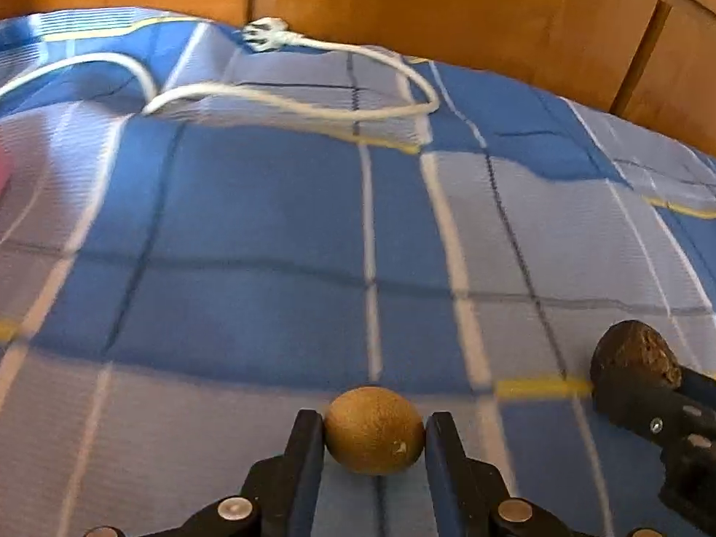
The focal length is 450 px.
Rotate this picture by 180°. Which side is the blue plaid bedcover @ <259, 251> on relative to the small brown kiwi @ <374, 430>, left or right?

right

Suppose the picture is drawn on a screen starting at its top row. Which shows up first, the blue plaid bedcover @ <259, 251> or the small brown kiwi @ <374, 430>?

the blue plaid bedcover

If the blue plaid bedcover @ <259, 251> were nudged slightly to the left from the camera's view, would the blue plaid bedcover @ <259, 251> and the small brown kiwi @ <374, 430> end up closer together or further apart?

further apart

